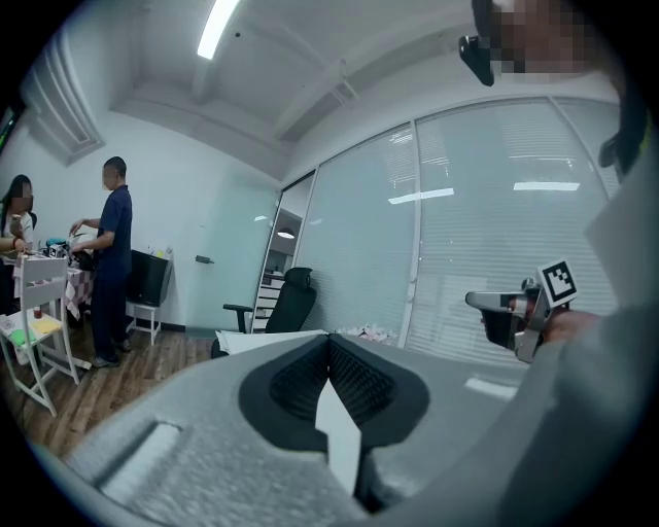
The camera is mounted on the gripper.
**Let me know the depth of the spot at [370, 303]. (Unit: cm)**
Approx. 87.5 cm.

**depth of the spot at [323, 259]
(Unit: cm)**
Approx. 124.5 cm.

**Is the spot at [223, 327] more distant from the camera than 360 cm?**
No.

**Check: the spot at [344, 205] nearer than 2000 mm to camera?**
Yes.

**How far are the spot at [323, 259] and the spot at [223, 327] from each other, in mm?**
Approx. 1782 mm.

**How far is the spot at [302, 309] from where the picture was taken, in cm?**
Approx. 103.3 cm.

